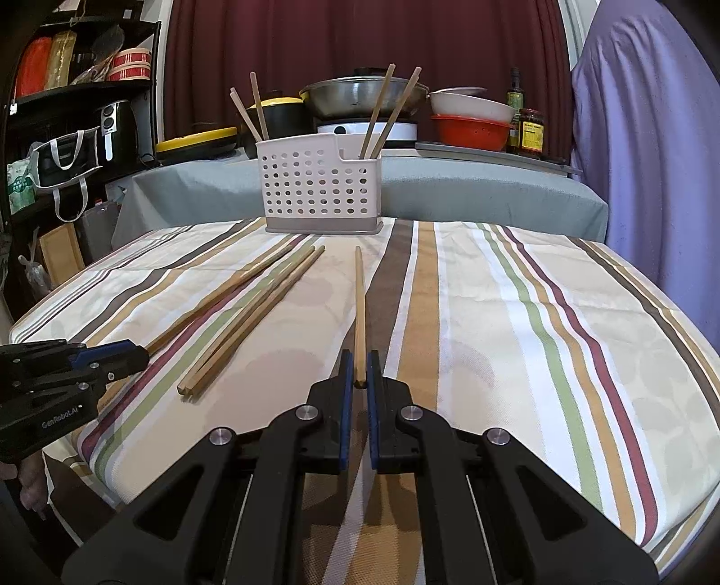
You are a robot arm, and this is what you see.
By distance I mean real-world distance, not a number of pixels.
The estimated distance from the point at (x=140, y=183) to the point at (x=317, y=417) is 979mm.
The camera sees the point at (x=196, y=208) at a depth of 616mm.
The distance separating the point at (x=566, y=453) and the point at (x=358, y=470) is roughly 106mm.
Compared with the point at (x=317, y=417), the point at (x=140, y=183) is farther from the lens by 561mm.
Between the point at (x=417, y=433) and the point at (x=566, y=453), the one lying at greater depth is the point at (x=566, y=453).
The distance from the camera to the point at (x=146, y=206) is 653mm.
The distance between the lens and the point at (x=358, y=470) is 105mm.
